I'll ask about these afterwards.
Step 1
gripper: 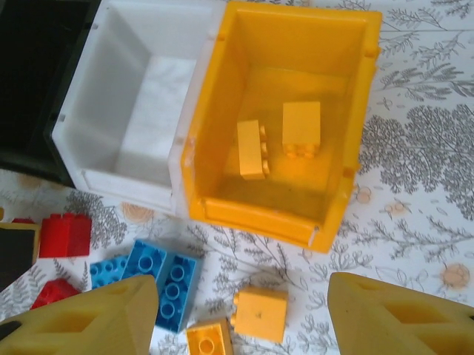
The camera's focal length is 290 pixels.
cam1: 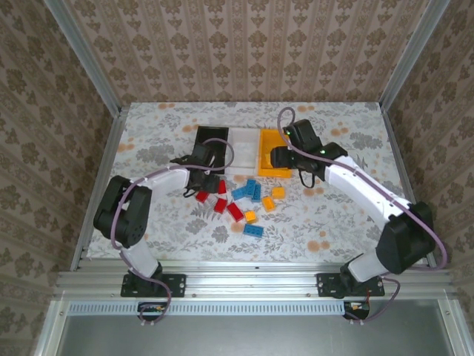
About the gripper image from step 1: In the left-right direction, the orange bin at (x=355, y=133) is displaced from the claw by 7.8 cm right.
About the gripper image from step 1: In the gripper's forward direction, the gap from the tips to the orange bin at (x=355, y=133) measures 11.8 cm.
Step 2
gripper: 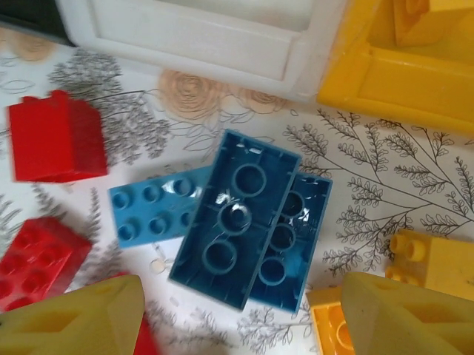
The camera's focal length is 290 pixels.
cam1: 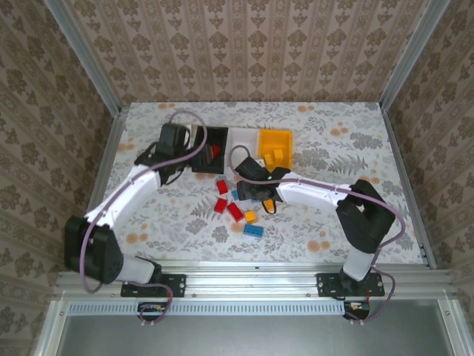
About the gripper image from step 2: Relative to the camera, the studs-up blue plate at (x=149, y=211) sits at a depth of 14.4 cm.
